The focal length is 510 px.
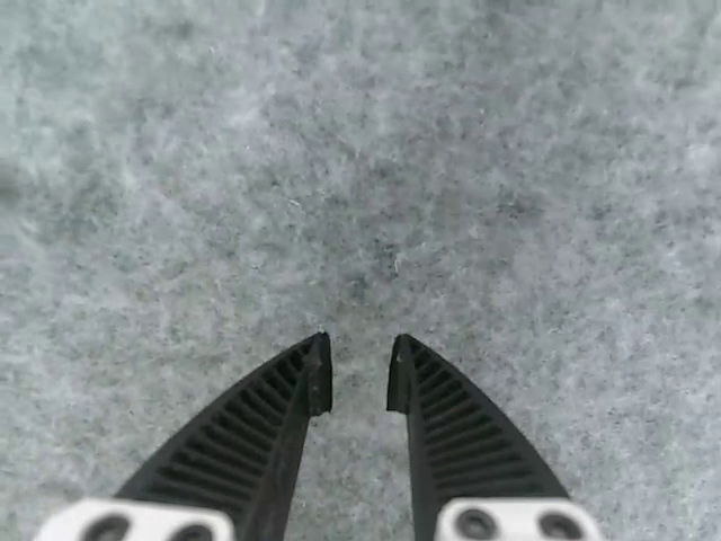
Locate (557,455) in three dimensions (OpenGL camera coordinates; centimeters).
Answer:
(5.4, -5.4, -14.8)

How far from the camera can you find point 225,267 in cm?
13.6

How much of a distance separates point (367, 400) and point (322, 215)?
5.3 centimetres

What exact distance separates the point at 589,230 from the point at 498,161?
0.032m

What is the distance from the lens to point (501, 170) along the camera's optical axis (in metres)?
0.138

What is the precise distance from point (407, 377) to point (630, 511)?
91 mm

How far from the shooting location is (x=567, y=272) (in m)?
0.142

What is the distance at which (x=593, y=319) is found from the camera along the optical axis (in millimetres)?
145

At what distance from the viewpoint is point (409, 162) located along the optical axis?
13.6 cm

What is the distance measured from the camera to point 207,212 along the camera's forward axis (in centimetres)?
13.4

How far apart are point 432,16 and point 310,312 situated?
8.4 centimetres

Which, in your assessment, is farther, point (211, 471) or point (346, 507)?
point (346, 507)

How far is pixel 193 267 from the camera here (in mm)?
135

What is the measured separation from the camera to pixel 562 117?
137 millimetres

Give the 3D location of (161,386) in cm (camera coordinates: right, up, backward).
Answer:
(-5.7, -3.1, -13.8)

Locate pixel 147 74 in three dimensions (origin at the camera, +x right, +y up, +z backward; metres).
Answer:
(-0.057, 0.050, -0.129)

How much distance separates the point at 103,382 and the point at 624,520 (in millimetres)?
155

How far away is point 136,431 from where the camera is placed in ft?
0.458

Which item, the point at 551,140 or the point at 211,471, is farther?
the point at 551,140

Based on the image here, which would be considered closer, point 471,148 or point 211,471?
point 211,471

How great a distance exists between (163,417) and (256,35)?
0.104 meters
